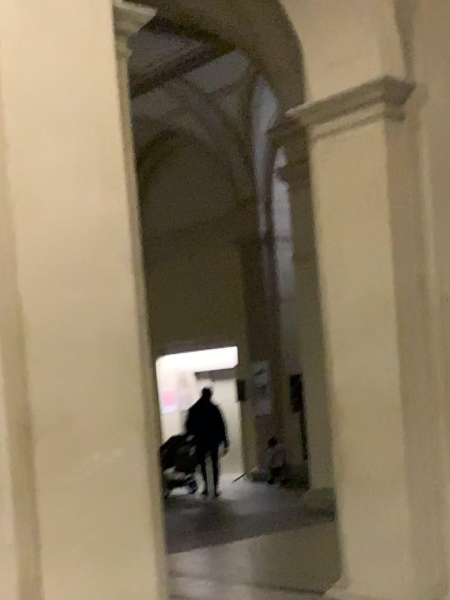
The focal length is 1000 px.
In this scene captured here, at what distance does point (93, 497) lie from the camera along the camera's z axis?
3896mm

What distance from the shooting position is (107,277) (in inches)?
160

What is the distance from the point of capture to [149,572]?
3.98 meters

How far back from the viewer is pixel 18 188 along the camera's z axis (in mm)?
3871

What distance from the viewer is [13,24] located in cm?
393

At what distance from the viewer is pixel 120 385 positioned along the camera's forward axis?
158 inches

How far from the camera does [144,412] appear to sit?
407 cm
